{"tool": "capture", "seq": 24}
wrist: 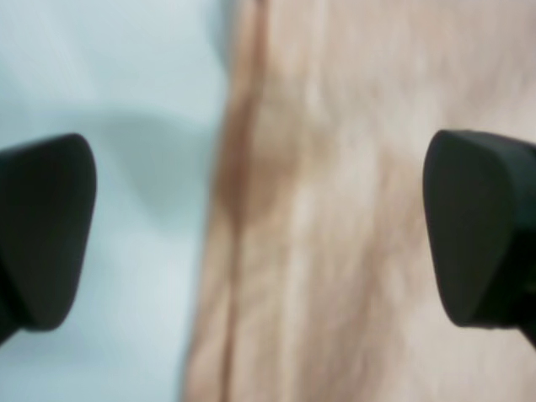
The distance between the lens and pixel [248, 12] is 18 cm.
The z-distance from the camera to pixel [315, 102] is 18 cm.
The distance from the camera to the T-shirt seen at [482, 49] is 18 cm.
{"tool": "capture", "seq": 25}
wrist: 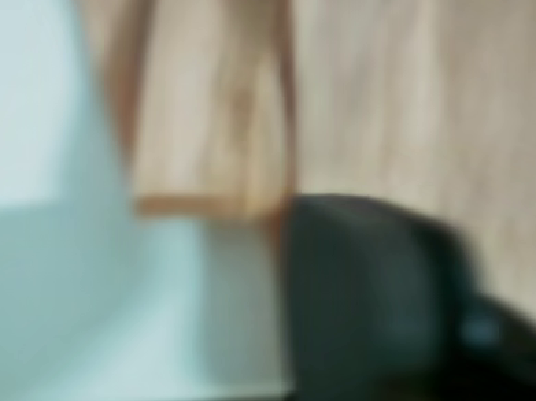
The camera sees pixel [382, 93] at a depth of 14 cm.
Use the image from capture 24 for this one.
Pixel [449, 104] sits 18 cm from the camera.
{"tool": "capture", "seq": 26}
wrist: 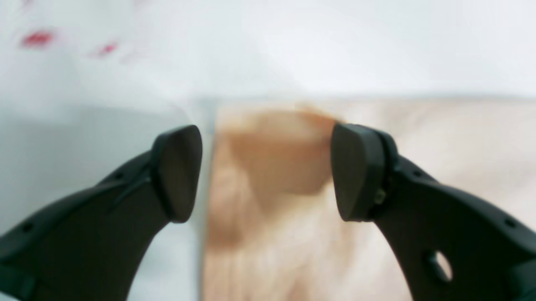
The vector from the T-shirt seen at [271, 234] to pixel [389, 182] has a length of 8 cm.
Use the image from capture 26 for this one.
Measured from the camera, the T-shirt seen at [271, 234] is 13 cm away.
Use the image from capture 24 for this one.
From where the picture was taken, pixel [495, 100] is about 18 cm away.
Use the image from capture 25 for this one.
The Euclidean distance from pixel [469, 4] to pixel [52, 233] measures 9 cm.
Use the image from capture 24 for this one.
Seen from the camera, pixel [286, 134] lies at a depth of 18 cm.
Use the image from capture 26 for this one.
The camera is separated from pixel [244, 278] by 13 cm.
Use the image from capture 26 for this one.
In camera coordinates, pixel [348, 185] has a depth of 9 cm.
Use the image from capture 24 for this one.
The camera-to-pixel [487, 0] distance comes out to 18 cm.
